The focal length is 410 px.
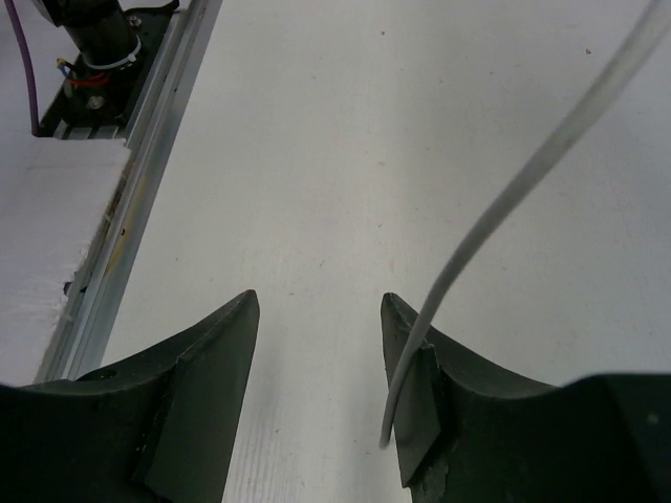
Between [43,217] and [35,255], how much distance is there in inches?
1.62

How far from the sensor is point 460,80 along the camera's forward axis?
1.359 feet

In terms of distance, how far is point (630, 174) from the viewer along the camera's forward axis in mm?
336

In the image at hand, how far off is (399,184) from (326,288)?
0.114m

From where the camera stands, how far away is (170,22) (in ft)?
1.722

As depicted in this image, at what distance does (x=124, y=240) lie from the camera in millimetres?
359

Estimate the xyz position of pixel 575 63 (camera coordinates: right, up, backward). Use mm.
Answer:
(243, 197, -412)

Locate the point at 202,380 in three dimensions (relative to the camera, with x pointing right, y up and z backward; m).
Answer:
(-0.028, -0.026, -0.086)

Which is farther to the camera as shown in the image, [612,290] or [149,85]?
[149,85]

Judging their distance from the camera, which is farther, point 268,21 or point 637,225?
point 268,21

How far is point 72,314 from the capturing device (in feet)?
1.061

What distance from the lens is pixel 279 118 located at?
16.08 inches

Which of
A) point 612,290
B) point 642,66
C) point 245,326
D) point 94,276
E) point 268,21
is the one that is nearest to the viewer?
point 245,326

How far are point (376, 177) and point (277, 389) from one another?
0.195 meters

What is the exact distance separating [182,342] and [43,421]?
54mm

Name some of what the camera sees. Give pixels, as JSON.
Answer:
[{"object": "thin white cable", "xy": [523, 179]}]

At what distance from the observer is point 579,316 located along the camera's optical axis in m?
0.280

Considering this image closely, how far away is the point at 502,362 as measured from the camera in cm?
26.9
